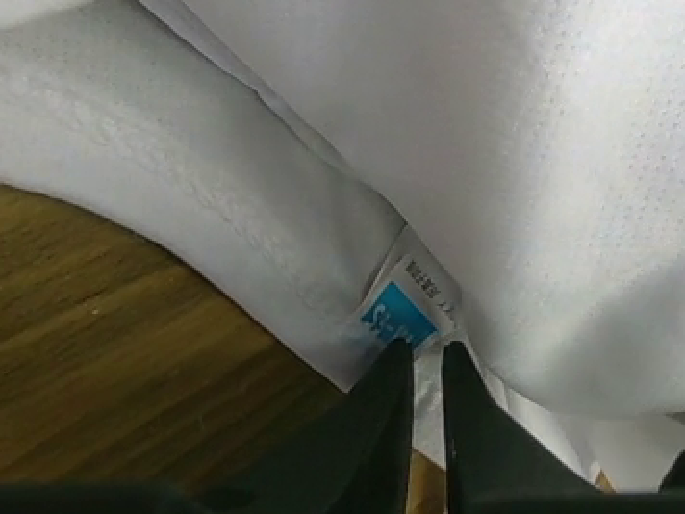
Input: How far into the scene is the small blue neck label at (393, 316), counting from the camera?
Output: 144 mm.
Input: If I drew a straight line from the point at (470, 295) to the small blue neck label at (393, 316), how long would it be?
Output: 22 mm.
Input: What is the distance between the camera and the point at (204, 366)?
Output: 128 mm.
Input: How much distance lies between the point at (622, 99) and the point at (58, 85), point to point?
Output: 71 mm.
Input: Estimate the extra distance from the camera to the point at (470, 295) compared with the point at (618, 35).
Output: 36 mm.
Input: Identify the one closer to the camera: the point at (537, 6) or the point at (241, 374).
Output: The point at (537, 6).
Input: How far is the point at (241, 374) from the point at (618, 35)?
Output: 82 mm.
